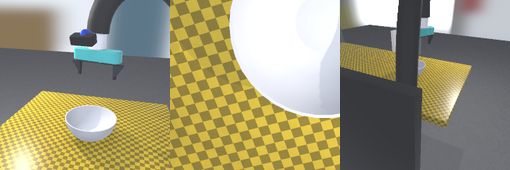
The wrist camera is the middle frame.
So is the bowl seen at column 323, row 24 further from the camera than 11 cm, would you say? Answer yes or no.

Yes

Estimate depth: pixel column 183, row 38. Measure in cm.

I'd estimate 31.3 cm.

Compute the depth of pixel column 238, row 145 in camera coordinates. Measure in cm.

Depth: 34.3 cm.

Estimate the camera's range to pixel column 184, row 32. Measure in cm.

Its depth is about 31.0 cm.

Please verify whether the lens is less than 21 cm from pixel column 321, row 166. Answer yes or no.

No

